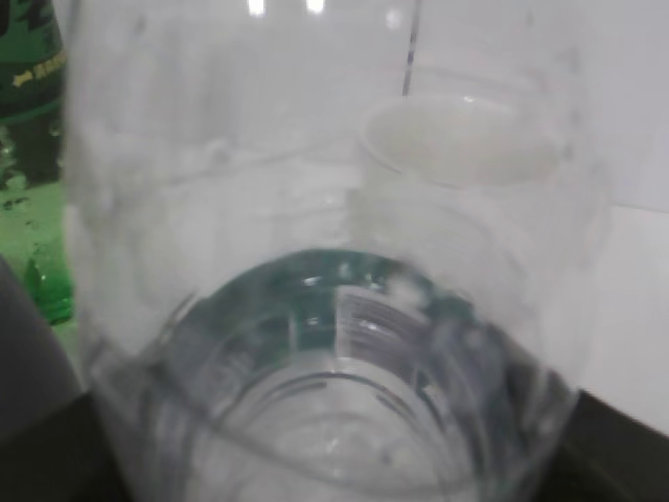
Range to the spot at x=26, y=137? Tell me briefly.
17.7cm or so.
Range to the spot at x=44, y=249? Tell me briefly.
20.4cm or so.
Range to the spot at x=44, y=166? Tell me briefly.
18.8cm or so.
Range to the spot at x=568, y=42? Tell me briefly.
26.5cm or so.
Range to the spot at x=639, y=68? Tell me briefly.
26.1cm or so.
